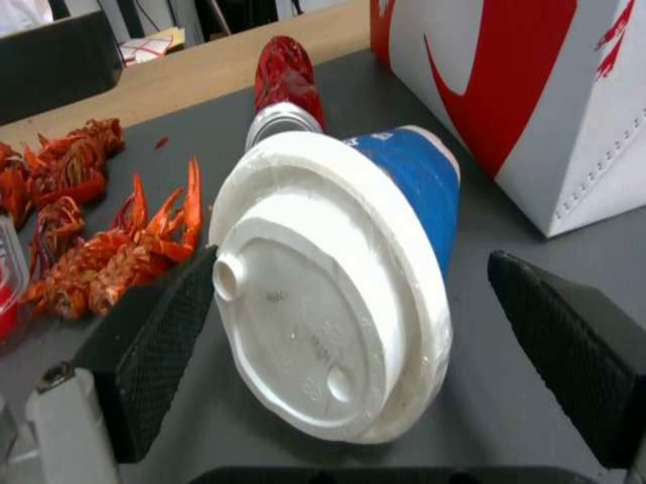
From where this photo was taken, how far away is the white plastic lid seen at (x=315, y=316)? (Unit: m)

0.103

Please compute the straight-line distance between the red soda can seen at (x=285, y=73) and the white plastic lid seen at (x=315, y=316). (Unit: m)

0.204

Estimate how far from the lens the surface at (x=580, y=150) is. (Unit: m)

0.154

What is the distance between the surface at (x=580, y=150) and the blue-white paper cup seen at (x=376, y=270), measured point to point? (Unit: m)

0.129

